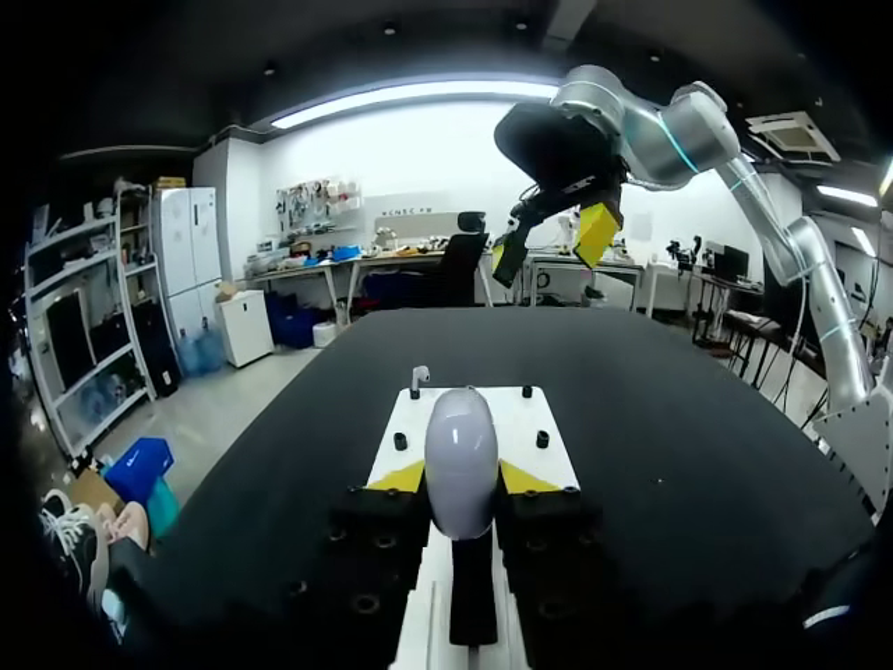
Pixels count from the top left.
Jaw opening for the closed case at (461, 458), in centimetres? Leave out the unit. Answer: 2.2
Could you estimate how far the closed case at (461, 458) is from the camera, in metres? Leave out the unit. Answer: 0.081
